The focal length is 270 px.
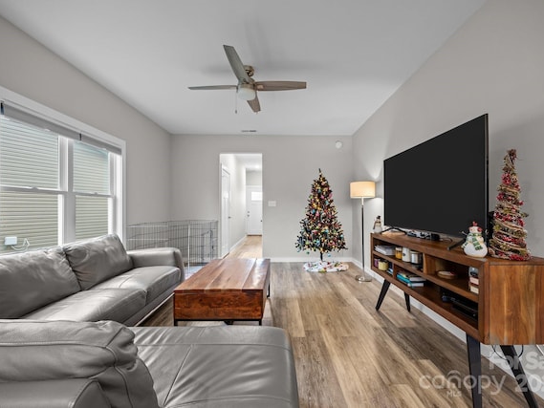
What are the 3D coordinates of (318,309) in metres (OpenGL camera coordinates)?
(0.52, -1.15, -2.98)

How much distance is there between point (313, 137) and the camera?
5.60m

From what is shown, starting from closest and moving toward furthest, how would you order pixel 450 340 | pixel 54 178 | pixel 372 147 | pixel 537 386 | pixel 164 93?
pixel 537 386 < pixel 450 340 < pixel 54 178 < pixel 164 93 < pixel 372 147

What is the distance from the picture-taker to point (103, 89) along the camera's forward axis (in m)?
3.52

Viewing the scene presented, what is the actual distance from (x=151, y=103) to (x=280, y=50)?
2.31m

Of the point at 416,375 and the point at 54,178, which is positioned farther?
the point at 54,178

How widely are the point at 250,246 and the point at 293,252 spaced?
2.66m

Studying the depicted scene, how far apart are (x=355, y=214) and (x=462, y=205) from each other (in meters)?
3.55

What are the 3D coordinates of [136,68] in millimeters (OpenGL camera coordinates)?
(-1460, 1468, -3010)

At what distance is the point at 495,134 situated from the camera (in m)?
1.88

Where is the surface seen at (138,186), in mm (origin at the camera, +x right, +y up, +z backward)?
(-2117, 274, -4425)

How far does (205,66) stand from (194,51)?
27 centimetres

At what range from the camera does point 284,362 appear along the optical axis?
46.1 inches

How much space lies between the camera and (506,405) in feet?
4.97

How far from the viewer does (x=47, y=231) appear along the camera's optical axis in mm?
2773

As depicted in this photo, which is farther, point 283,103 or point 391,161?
point 283,103

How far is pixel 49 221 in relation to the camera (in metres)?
2.80

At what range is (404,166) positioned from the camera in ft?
8.76

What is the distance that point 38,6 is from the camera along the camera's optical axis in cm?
212

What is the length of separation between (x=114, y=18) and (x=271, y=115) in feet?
8.19

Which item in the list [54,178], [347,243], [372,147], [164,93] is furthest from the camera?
[347,243]

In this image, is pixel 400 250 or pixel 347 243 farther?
pixel 347 243

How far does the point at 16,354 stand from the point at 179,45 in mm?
2687
